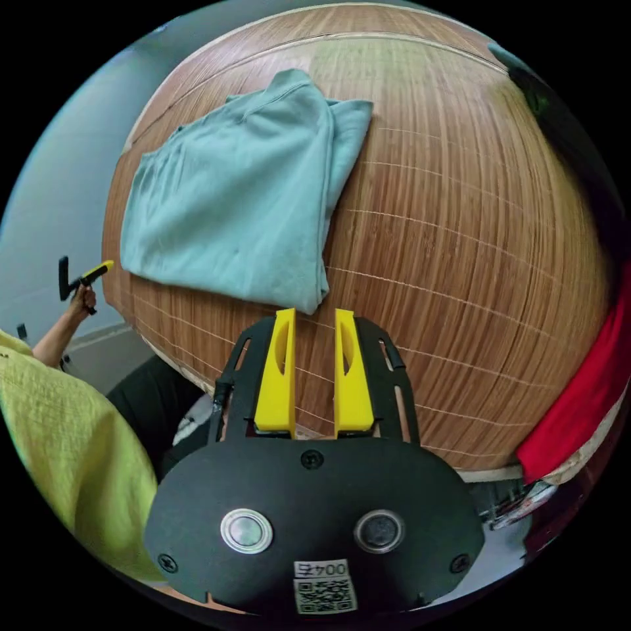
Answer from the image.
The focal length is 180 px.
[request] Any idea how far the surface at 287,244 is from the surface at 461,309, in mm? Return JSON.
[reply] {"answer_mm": 200}
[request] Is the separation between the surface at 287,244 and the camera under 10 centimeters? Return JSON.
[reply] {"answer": false}
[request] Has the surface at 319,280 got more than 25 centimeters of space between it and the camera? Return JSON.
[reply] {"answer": false}
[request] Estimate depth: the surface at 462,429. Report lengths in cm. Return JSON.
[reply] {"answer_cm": 18.5}
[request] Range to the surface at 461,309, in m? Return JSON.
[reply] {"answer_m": 0.164}
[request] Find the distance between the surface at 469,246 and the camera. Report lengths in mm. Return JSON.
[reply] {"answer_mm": 145}
